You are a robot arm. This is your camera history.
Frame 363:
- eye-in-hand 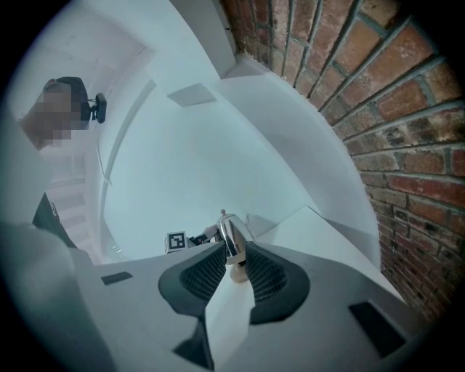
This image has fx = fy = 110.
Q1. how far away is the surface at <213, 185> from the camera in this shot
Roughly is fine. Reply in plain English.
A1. I'd say 54 cm.

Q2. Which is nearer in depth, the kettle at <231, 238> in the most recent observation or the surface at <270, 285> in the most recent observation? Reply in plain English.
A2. The surface at <270, 285> in the most recent observation, it seems.

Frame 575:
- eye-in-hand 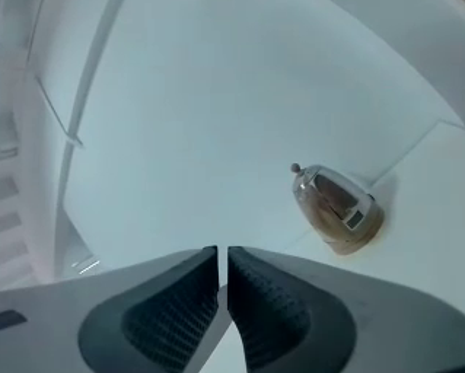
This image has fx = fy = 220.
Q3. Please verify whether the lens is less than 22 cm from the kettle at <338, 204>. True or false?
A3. false

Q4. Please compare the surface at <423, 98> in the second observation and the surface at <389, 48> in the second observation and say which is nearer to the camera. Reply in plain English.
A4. The surface at <389, 48> in the second observation is the nearer one.

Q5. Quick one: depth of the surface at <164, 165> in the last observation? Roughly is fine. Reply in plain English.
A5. About 94 cm from the camera.

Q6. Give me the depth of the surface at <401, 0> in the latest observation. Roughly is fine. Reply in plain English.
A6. I'd estimate 28 cm.

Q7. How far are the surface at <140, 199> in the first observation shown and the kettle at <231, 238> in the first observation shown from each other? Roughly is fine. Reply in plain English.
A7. roughly 81 cm

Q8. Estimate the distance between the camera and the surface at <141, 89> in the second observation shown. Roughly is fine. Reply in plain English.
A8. Roughly 86 cm.

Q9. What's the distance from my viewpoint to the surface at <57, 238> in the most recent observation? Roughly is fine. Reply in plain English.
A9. Estimated at 215 cm.

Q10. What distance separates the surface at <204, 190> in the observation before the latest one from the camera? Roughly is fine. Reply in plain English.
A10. 56 cm.

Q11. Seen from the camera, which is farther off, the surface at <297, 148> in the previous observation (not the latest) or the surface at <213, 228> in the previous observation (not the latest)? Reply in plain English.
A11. The surface at <213, 228> in the previous observation (not the latest) is the more distant one.

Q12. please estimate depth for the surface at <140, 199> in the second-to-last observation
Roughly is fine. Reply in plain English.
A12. 70 cm from the camera.

